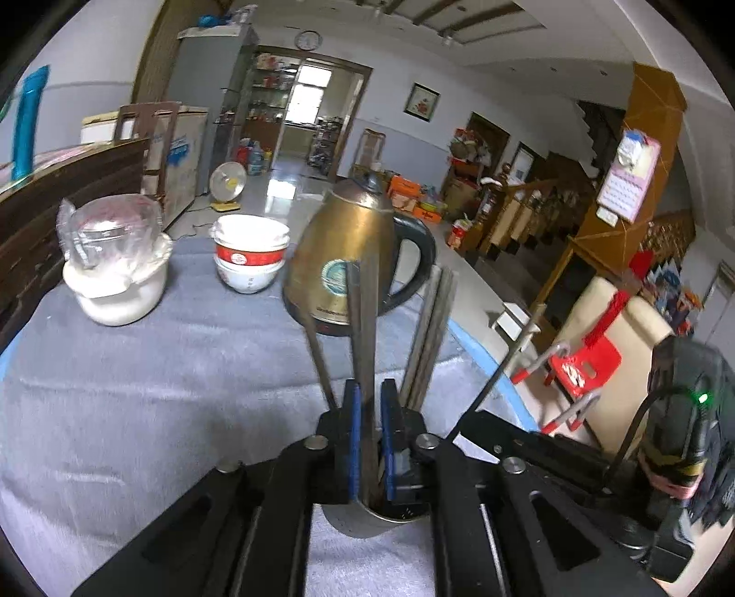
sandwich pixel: Not visible
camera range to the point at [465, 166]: 4.28 meters
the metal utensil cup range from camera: 0.17 meters
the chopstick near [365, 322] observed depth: 0.14 meters
